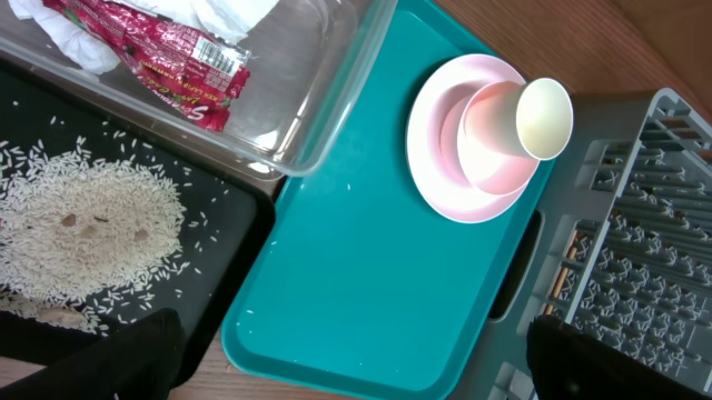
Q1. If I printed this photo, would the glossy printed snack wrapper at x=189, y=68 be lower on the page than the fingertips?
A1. nope

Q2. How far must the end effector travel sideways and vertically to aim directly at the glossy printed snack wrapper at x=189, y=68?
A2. 12.7 centimetres left; 4.3 centimetres up

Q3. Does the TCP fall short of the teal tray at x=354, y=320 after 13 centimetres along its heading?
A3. yep

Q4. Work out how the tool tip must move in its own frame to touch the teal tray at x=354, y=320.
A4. 0.4 centimetres left; 22.3 centimetres down; 23.0 centimetres forward

